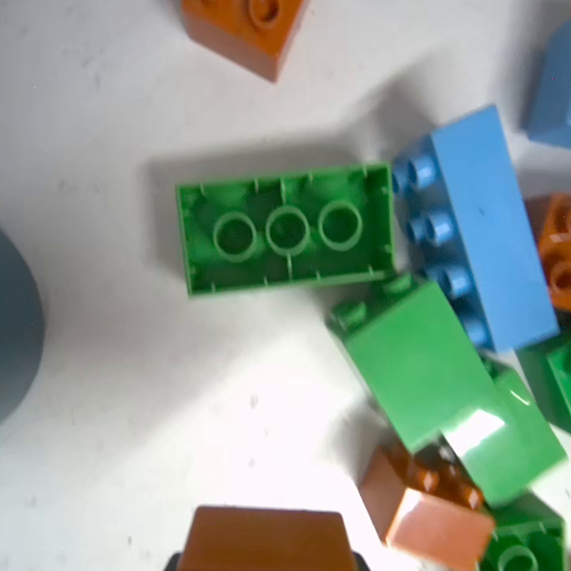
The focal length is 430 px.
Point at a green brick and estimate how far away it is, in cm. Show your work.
Location: (297, 227)
Endpoints: (182, 243), (392, 220)
Apparent span = sqrt((392 - 182)^2 + (243 - 220)^2) = 211 px
Real span ≈ 6.4 cm
Distance = focal length * real span / apparent span = 430 * 6.4 / 211 = 13.0 cm
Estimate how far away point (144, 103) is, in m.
0.143
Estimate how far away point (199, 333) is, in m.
0.154
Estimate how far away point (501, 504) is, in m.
0.154
